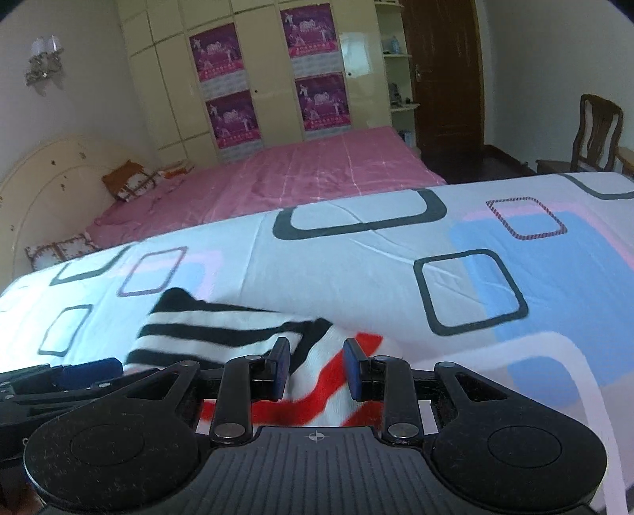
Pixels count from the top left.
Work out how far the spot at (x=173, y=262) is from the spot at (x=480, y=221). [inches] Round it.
~18 inches.
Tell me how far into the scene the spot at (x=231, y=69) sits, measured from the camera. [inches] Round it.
~74 inches.
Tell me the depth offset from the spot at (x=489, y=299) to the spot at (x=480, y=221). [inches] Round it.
~4 inches.
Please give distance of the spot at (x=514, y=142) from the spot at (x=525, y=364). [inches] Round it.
~119 inches.
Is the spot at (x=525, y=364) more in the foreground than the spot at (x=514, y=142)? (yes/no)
Yes.
